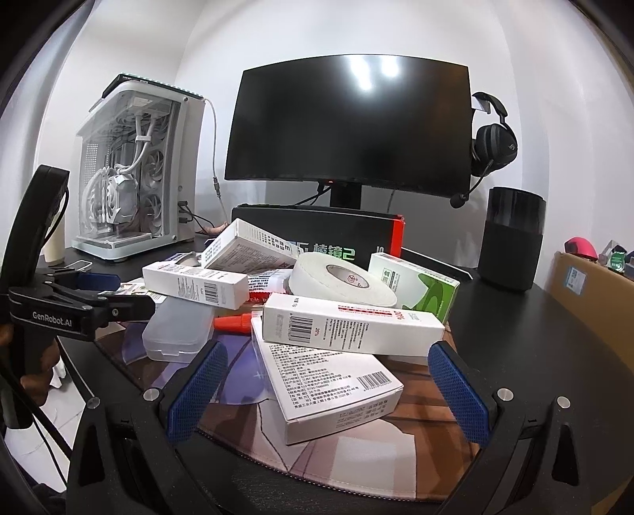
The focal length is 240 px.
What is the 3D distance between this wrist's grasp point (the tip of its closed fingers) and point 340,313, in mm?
35

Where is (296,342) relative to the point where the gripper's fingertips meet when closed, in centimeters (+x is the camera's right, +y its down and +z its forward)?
(-2.2, 1.0, 3.2)

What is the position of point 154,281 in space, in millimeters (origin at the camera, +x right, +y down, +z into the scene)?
(-189, 8, 215)

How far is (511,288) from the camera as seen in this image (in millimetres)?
404

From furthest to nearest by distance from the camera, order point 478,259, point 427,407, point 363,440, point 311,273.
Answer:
1. point 478,259
2. point 311,273
3. point 427,407
4. point 363,440

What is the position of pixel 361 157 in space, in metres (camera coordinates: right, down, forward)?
(0.074, -0.262, 0.497)

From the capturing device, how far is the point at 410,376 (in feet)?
0.57

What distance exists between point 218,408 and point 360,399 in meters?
0.09

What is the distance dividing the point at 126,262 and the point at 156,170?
272 mm

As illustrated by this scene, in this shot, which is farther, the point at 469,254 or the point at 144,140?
the point at 469,254

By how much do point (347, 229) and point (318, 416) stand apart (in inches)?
8.80

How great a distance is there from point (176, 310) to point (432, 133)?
0.56 m

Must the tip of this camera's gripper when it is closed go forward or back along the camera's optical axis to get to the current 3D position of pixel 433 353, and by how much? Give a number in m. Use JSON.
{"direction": "back", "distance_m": 0.022}

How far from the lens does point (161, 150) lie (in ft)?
1.52

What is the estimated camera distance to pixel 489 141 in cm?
36.0

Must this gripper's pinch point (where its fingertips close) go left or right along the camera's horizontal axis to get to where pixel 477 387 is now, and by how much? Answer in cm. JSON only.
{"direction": "right", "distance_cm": 5.3}

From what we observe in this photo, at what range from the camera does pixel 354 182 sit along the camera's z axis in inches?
20.55

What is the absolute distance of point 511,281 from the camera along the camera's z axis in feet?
1.32

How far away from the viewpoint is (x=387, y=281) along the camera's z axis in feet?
0.85

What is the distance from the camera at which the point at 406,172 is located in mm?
474

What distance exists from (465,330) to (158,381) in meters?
0.31

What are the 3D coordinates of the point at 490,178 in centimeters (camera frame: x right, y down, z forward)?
(52.2, -30.7, 60.8)

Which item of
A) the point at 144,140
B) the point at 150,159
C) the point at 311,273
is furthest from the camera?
the point at 150,159

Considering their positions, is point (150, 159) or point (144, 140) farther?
point (150, 159)

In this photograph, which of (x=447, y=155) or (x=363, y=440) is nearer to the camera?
(x=363, y=440)

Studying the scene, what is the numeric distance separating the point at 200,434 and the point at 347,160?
549mm

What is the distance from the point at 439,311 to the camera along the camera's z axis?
22.4 cm
